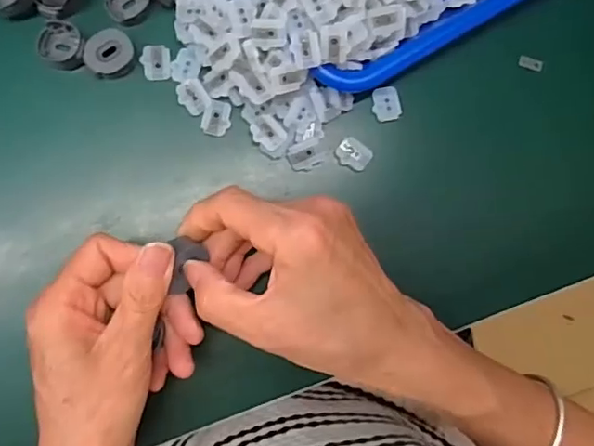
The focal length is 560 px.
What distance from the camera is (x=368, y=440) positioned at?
315mm

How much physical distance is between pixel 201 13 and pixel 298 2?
59 mm

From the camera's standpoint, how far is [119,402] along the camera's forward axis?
260 mm

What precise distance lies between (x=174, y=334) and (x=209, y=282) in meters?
0.042

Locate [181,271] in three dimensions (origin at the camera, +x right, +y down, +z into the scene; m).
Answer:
(-0.059, 0.024, 0.290)

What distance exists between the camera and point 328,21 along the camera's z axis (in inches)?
12.30

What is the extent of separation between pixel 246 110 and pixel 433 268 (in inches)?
19.72

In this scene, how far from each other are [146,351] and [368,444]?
5.16 inches

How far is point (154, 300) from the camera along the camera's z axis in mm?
274

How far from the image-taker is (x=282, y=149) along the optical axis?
1.123 feet

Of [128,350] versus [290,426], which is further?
[290,426]

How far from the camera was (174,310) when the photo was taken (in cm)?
29.2

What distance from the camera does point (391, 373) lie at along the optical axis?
0.271m

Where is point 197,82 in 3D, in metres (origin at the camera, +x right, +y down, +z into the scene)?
(-0.061, -0.087, 0.335)

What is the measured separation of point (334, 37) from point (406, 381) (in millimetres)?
189

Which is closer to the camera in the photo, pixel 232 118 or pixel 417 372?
pixel 417 372

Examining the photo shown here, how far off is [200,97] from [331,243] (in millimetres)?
138

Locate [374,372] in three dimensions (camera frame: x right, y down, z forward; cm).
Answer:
(3.7, 7.0, 26.9)

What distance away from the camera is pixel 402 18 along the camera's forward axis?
13.05 inches

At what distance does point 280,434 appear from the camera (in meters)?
0.343
